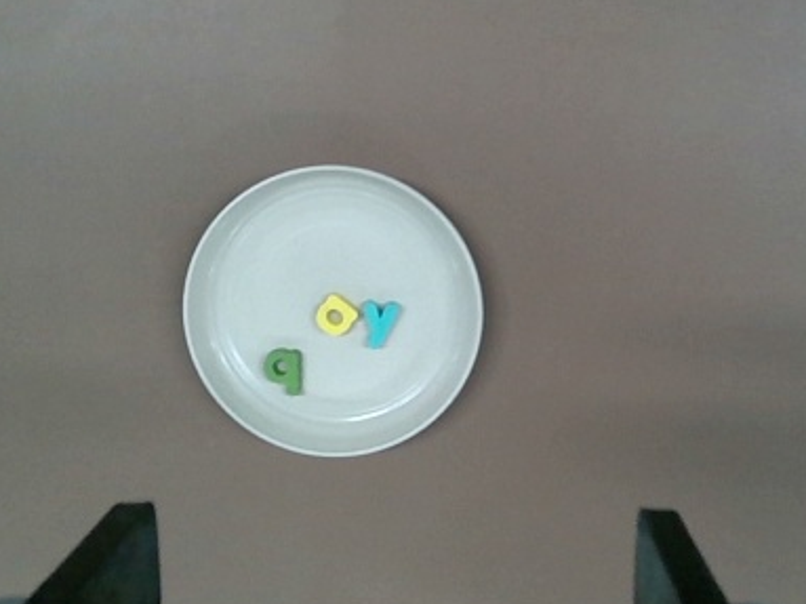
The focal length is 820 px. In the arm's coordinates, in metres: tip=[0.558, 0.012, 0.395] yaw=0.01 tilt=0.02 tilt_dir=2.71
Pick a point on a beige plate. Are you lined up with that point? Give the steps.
Beige plate: pixel (337, 230)
Going straight down, the gripper lands at: (445, 256)
Gap right in the picture ≈ -0.073 m
Gap up in the picture ≈ 0.018 m
Picture right, in the arm's axes = (cos(yaw), sin(yaw)) = (cos(0.01), sin(0.01)) = (1.000, 0.010)
Picture up, in the arm's axes = (-sin(yaw), cos(yaw)) = (-0.010, 1.000)
Move = gap right × picture right + gap up × picture up = -0.073 × (1.000, 0.010) + 0.018 × (-0.010, 1.000) = (-0.073, 0.017) m
Goal = tip + move = (0.558, 0.012) + (-0.073, 0.017) = (0.485, 0.029) m
Length of the move = √((-0.073)² + 0.017²) = 0.075 m
Lined up (within 0.02 m)? 0.075 ≥ 0.02, so no
